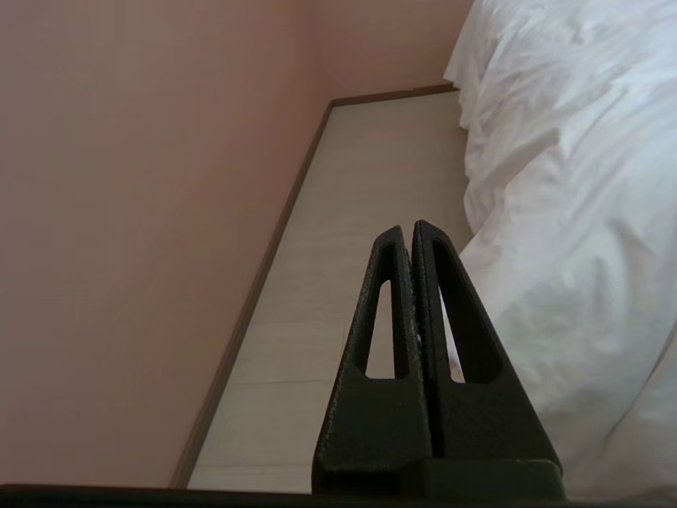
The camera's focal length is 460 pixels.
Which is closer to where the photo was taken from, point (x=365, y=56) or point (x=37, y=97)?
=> point (x=37, y=97)
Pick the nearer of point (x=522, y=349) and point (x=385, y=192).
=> point (x=522, y=349)
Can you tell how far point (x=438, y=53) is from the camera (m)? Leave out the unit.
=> 2.46
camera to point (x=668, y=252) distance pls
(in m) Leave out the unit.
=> 0.40
